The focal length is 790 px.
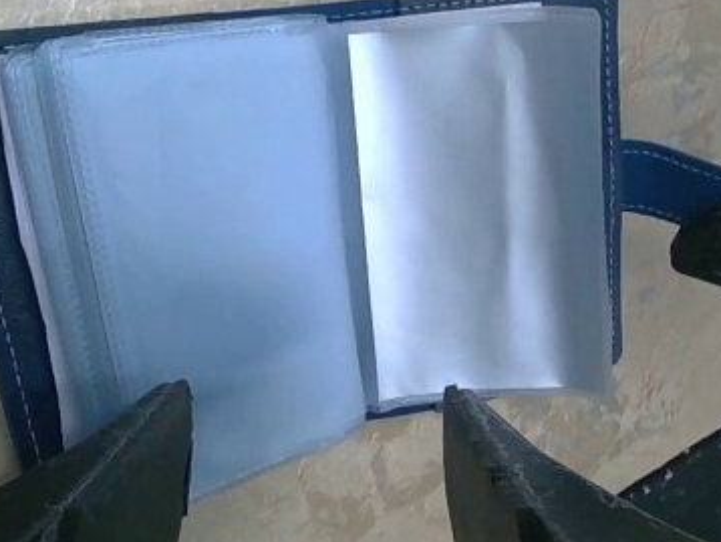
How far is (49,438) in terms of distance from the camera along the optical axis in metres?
0.156

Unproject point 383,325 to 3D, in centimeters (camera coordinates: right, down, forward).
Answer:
(0.5, 1.3, 18.7)

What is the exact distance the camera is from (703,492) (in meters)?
0.315

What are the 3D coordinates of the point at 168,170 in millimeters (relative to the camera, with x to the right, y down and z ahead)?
(-37, -19, 149)

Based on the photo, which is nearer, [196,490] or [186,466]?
[186,466]

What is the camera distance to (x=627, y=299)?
269 millimetres

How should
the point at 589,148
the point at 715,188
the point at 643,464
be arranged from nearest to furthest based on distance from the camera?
the point at 589,148
the point at 715,188
the point at 643,464

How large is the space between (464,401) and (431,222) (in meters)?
0.059

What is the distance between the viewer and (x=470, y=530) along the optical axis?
115 millimetres

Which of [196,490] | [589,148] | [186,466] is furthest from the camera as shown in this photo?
[589,148]

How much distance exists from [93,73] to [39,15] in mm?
20

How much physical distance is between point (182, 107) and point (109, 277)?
3.5 centimetres

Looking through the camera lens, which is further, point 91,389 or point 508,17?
point 508,17

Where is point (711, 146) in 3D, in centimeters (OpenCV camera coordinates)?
(12.8, -4.5, 28.5)

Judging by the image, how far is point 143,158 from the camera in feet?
0.477

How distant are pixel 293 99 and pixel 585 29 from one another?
7.0 centimetres

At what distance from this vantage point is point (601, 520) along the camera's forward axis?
0.276 feet

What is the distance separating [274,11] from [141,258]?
0.065 meters

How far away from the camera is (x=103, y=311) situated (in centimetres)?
14.7

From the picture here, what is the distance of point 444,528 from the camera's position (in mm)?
233

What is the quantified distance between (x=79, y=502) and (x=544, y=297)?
0.131 meters

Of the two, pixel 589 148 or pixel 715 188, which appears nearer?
pixel 589 148

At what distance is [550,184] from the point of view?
0.613 feet
